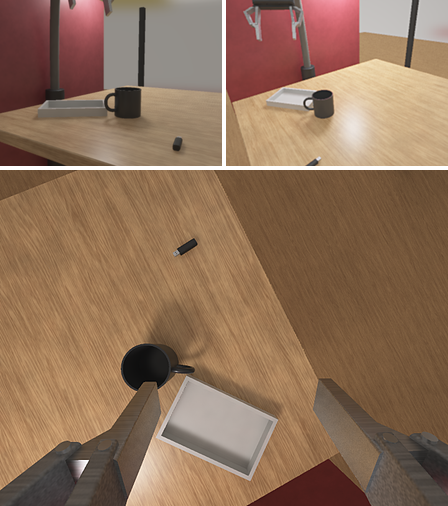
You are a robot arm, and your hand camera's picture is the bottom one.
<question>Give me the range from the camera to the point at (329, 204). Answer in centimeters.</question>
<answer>117.8 cm</answer>
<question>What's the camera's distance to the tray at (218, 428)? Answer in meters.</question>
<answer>0.400 m</answer>
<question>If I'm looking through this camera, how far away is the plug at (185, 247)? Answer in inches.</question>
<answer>15.8 in</answer>
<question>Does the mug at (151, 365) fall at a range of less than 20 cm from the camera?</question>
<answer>no</answer>
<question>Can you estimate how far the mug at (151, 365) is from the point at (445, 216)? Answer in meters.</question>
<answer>1.905 m</answer>
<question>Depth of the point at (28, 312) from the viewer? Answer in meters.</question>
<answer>0.386 m</answer>
